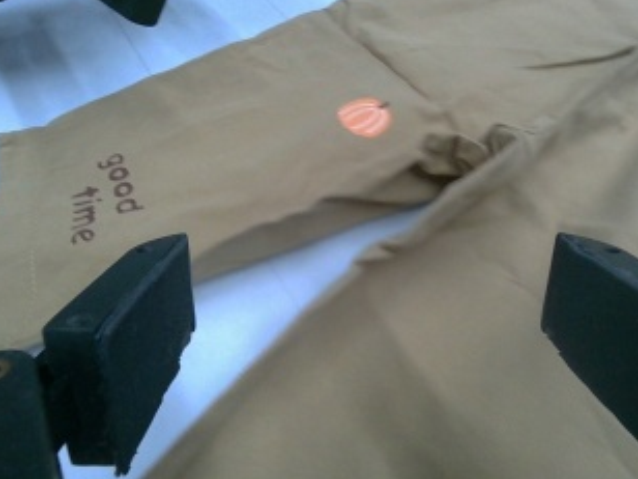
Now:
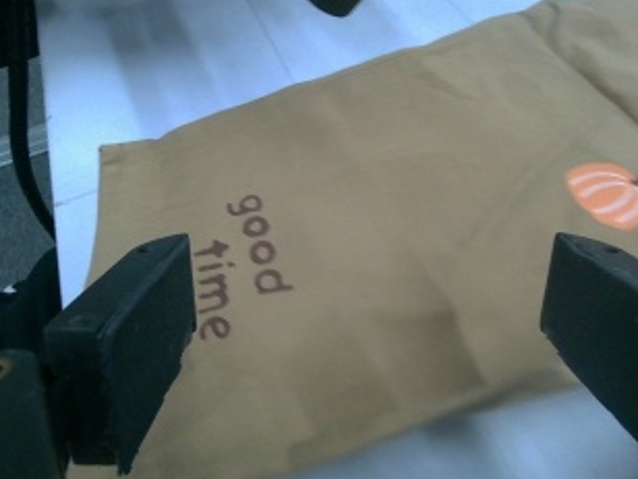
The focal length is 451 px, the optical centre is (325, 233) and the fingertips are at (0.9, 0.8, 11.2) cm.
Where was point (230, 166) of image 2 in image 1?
[99, 138]
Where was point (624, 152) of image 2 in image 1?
[379, 90]
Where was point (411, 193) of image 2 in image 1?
[232, 137]
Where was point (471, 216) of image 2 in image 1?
[272, 145]
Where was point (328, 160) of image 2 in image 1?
[173, 124]
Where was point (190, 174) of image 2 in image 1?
[68, 146]
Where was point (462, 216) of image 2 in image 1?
[266, 146]
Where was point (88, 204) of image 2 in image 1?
out of view
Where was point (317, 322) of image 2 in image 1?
[160, 225]
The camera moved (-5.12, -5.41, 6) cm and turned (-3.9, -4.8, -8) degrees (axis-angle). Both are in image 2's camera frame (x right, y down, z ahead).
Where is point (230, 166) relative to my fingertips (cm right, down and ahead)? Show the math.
Same point in image 1: (99, 138)
Lens distortion: small
With the camera's turn undone = (99, 138) rotated by (3.9, 4.8, 8) degrees = (158, 82)
Parallax in y = 82 - 166 = -84 px
Pixels from centre = 82 - 233 = -151 px
Depth = (focal length * move down - pixels from centre * move ahead) / parallax = (451 * (-5.41) - (-151) * 6) / (-84) = (-2439.91 - (-906)) / (-84) = -1533.91 / (-84) = 18.3 cm
Right of the camera = (x - centre x) * depth / focal length = (230 - 325) * 18.3 / 451 = -3.9 cm
Down from the camera = (y - centre y) * depth / focal length = (166 - 233) * 18.3 / 451 = -2.7 cm
Offset = (right, down, depth) - fingertips = (-3.9, -2.7, 18.3) - (0.9, 0.8, 11.2) = (-4.8, -3.5, 7.1) cm
Would closing now pinch that exact spot? no
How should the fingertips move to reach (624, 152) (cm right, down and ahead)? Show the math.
Same point in image 1: (379, 90)
Lens distortion: small
With the camera's turn undone = (379, 90) rotated by (3.9, 4.8, 8) degrees = (442, 65)
Parallax in x = 442 - 624 = -182 px
Pixels from centre = 442 - 325 = 117 px
Depth = (focal length * move right - pixels from centre * move ahead) / parallax = (451 * (-5.12) - 117 * 6) / (-182) = (-2309.12 - 702) / (-182) = -3011.12 / (-182) = 16.5 cm
Right of the camera ~ 11.1 cm
Down from the camera ~ -3.0 cm
Offset = (right, down, depth) - fingertips = (11.1, -3.0, 16.5) - (0.9, 0.8, 11.2) = (10.2, -3.8, 5.3) cm
Would closing now pinch that exact spot? no
